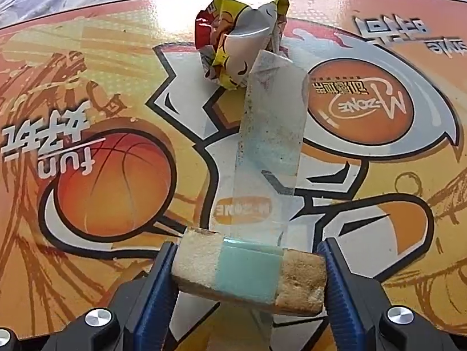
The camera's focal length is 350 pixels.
Q: To focus on the tan foam block near column 194, row 269 instead of the crumpled yellow-red snack wrapper near column 241, row 37, should a photographer set the lens nearer or farther?
A: nearer
Q: If the true camera distance of the crumpled yellow-red snack wrapper near column 241, row 37 were mistakenly recorded as the distance of the tan foam block near column 194, row 269, would the recorded value for the tan foam block near column 194, row 269 be too low or too high?
A: too high
